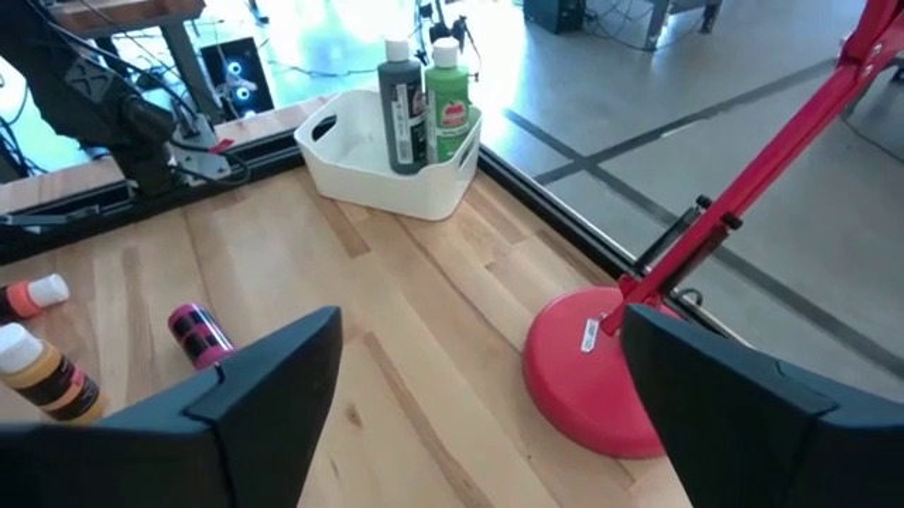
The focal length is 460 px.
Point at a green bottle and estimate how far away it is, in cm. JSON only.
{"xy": [447, 75], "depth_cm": 48.7}
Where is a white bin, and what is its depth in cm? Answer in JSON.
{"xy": [428, 195], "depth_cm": 49.7}
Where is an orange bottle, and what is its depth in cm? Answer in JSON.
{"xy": [38, 373], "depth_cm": 31.6}
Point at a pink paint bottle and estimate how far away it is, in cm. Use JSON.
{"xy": [202, 339], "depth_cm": 37.6}
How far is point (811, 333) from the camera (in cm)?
139.0
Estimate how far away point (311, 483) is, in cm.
32.4
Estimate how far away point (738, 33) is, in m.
3.079
